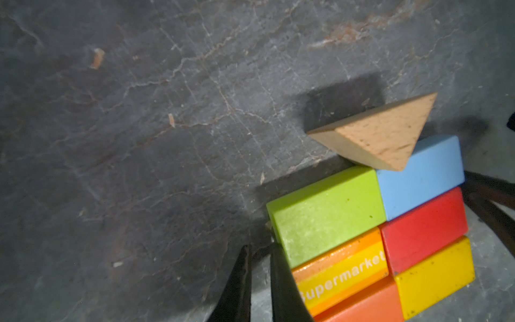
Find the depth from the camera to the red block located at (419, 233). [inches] around 4.2 inches
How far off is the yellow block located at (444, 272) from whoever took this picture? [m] around 0.113 meters
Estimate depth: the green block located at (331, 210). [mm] around 93 millimeters
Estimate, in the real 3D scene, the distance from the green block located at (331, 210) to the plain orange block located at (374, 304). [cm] around 6.0 centimeters
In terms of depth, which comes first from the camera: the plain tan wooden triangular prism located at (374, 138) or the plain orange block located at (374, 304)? the plain tan wooden triangular prism
